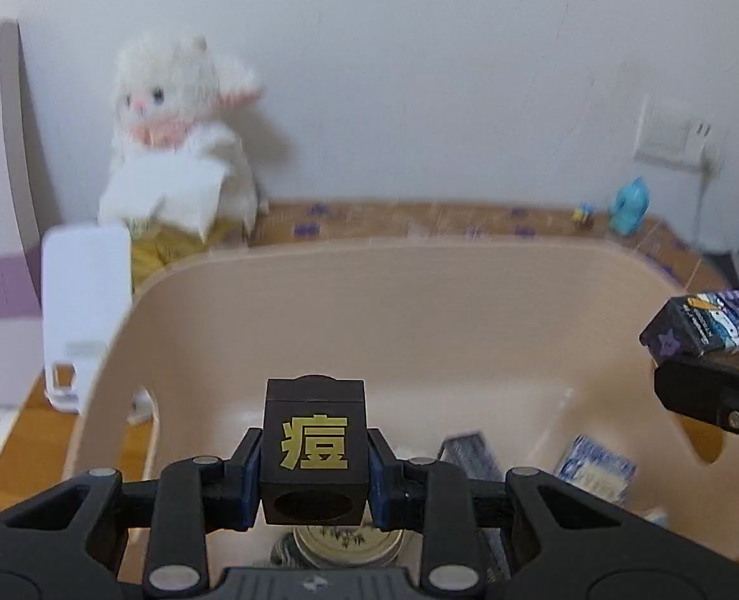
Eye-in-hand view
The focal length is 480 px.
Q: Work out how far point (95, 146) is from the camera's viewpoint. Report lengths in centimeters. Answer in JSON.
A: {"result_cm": 45.9}
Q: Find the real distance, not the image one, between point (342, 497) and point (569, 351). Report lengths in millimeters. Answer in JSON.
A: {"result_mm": 234}
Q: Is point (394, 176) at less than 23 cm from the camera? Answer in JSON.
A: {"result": false}
